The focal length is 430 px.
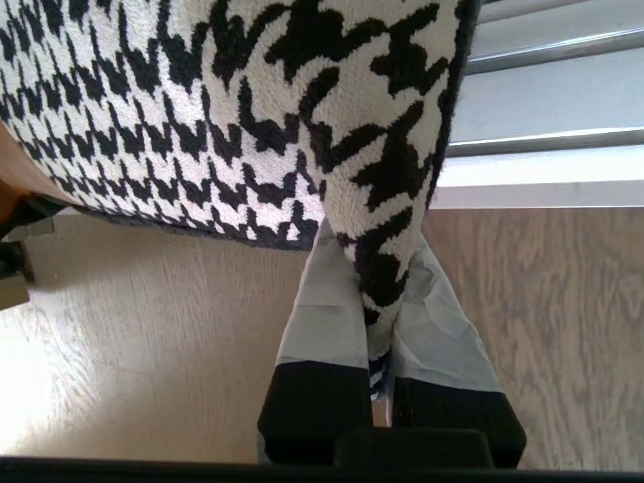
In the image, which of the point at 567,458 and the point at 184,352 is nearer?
the point at 567,458

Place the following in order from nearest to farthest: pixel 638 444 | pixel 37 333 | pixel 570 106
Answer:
pixel 570 106
pixel 638 444
pixel 37 333

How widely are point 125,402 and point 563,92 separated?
0.65m

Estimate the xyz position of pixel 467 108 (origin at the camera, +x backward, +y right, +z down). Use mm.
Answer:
(-238, 80, -74)

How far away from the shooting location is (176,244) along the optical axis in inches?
19.28

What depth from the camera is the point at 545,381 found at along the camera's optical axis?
322 mm

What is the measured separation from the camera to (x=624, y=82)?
199 millimetres

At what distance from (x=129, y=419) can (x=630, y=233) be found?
647 millimetres

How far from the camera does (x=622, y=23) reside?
19.4 centimetres

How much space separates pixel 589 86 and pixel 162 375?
21.59 inches

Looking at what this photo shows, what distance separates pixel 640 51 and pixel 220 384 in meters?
0.48

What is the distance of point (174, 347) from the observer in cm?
53.3

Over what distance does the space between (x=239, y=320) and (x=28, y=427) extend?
621 millimetres

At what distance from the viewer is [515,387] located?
0.34 meters

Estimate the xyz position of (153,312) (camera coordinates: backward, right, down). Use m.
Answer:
(-0.539, -0.210, 0.089)

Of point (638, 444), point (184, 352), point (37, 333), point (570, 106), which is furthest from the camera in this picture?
point (37, 333)

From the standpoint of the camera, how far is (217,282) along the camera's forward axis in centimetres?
47.1

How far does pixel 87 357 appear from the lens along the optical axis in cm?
64.0

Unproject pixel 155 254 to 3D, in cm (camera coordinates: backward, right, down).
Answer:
(-51.1, -19.7, 1.5)

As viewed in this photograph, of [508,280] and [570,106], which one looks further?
[508,280]

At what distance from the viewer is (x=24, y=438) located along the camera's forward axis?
820 millimetres

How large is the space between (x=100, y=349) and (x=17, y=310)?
0.21 meters

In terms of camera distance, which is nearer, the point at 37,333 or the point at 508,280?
the point at 508,280
